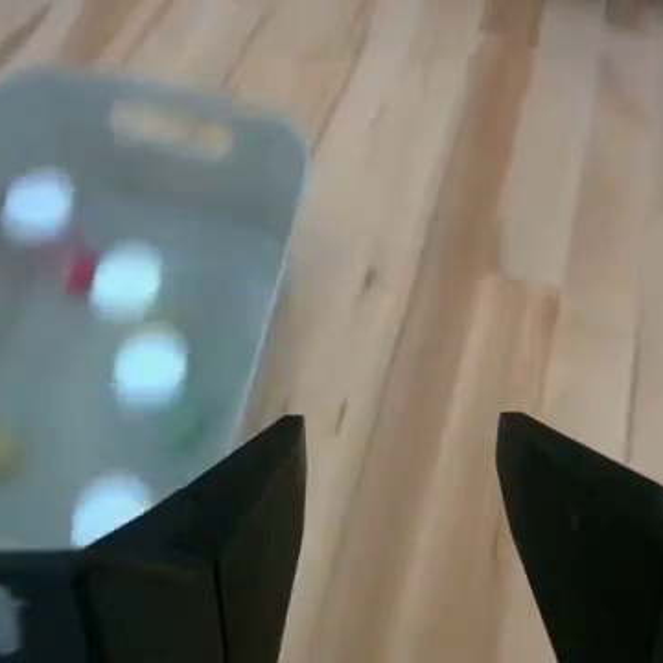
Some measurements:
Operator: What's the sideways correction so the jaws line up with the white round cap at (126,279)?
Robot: Approximately 0.101 meters to the left.
